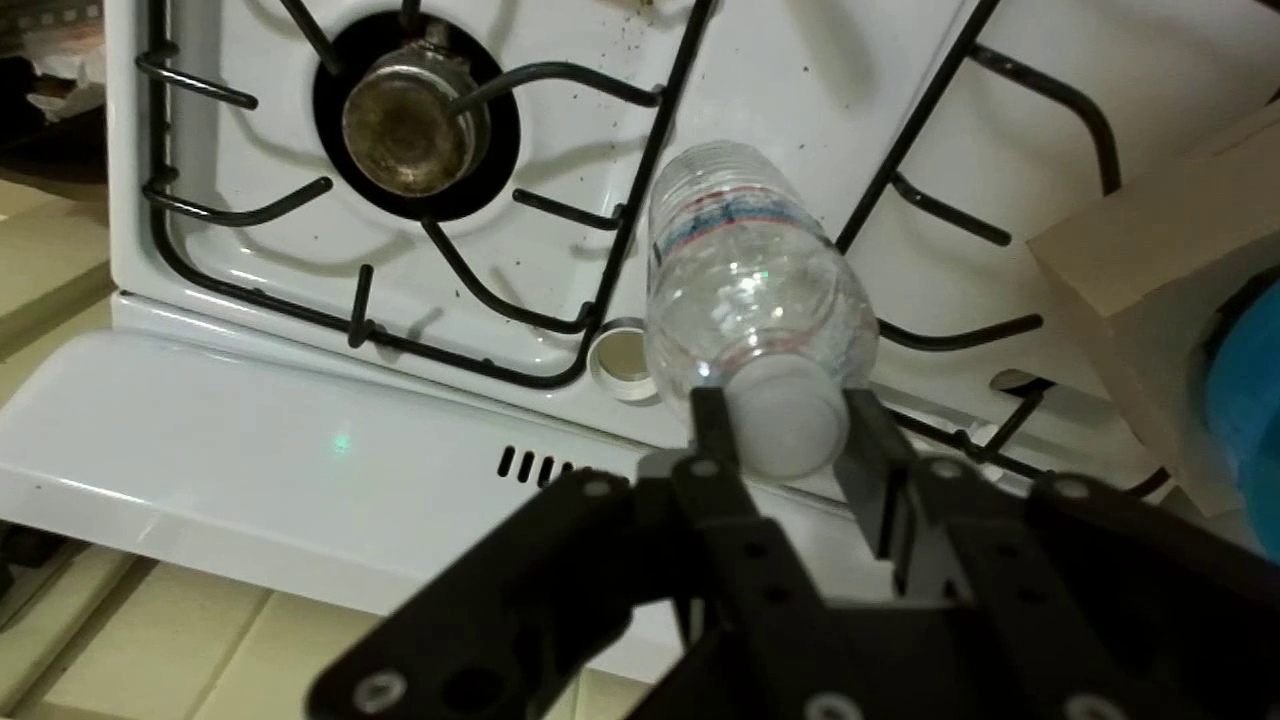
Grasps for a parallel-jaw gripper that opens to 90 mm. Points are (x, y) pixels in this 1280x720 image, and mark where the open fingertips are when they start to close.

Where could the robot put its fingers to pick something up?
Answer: [[559, 26], [564, 99]]

